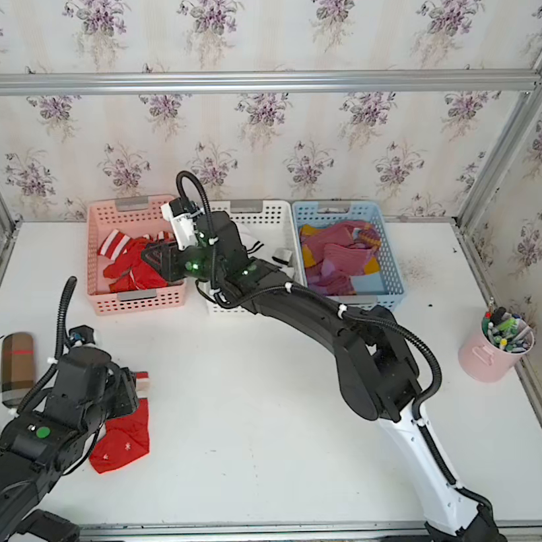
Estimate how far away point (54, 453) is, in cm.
54.6
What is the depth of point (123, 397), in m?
0.72
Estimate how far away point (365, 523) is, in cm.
79.8
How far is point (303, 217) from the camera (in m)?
1.17
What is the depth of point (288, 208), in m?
1.15
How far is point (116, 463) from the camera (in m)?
0.84
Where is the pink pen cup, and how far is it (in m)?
(490, 354), 0.877 m
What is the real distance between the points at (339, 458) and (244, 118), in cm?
71.7
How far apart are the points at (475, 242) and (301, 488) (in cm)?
79.4
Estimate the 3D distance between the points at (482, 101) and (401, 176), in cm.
23.3
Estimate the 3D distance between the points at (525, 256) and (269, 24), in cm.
73.3
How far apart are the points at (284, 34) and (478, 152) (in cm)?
54.5
